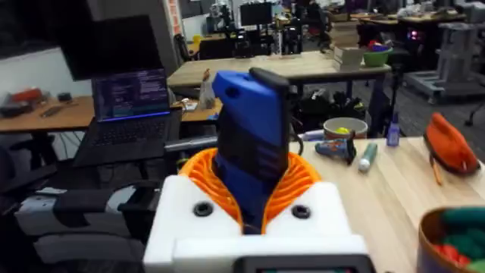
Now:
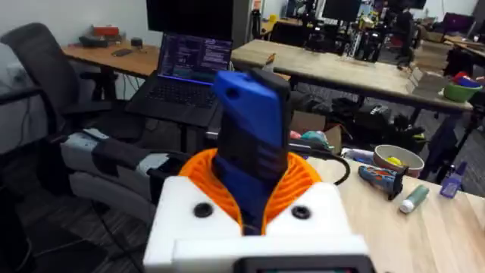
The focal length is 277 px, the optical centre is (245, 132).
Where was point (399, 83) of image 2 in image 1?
[326, 64]
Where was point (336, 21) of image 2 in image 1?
[255, 26]
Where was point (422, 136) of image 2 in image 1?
[361, 105]
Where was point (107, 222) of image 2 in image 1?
out of view
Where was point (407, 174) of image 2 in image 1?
[356, 138]
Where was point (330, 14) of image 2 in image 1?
[247, 22]
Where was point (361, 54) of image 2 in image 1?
[286, 50]
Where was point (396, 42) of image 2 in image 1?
[313, 31]
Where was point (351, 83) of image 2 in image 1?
[285, 76]
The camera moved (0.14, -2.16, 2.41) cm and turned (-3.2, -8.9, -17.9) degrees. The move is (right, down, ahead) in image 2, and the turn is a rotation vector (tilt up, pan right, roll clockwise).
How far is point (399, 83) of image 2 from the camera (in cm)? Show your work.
Same point in image 1: (326, 64)
Lens distortion: small
With the camera's turn undone = (326, 64) rotated by (3.2, 8.9, 17.9) degrees = (398, 80)
Shift in y = 80 - 83 = -3 px, too small to triangulate
Depth ≈ 209.0 cm
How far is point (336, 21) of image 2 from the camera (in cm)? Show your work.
Same point in image 1: (255, 26)
Lens distortion: small
With the camera's turn undone = (255, 26) rotated by (3.2, 8.9, 17.9) degrees = (335, 20)
Shift in x = 335 - 336 = -1 px, too small to triangulate
Depth ≈ 452.9 cm
